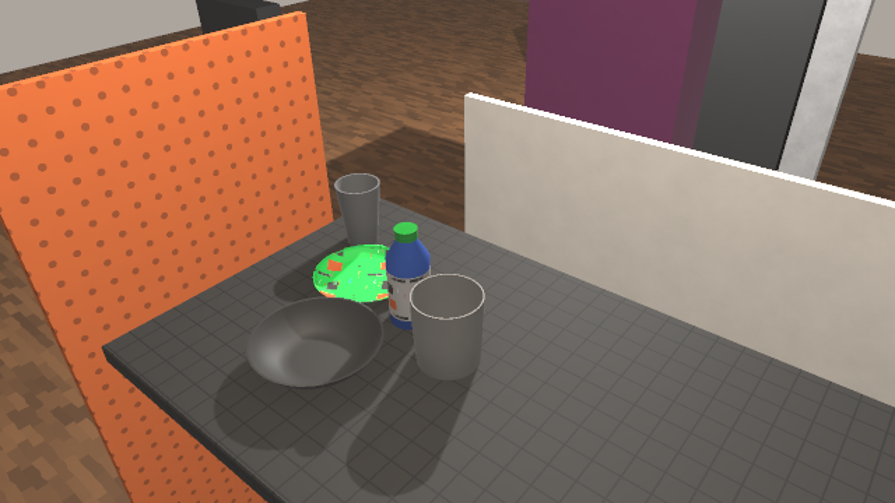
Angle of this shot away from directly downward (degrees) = 57
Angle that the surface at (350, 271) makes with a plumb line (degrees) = 90
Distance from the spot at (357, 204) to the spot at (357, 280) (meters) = 0.12
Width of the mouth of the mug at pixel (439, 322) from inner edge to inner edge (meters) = 0.08
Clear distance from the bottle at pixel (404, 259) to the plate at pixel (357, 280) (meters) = 0.01
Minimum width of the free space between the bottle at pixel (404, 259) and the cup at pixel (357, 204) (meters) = 0.16
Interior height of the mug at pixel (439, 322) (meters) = 0.09
